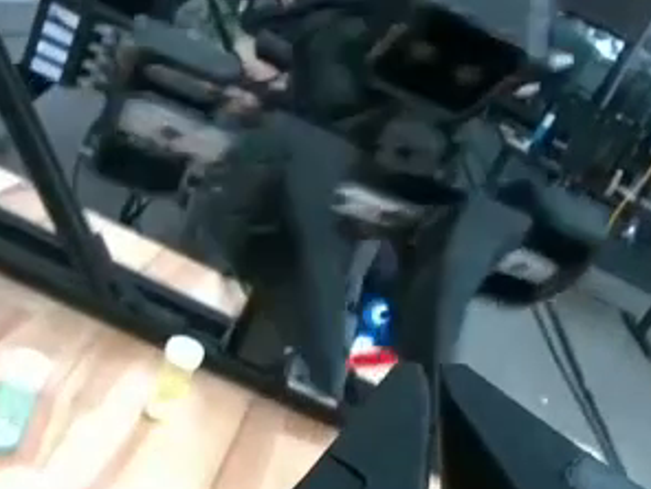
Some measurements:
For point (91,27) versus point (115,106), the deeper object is point (91,27).
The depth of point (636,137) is 154.0 inches.
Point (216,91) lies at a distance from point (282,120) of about 0.9 inches.
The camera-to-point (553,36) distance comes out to 9.0 inches.
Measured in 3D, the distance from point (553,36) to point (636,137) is 160.4 inches.
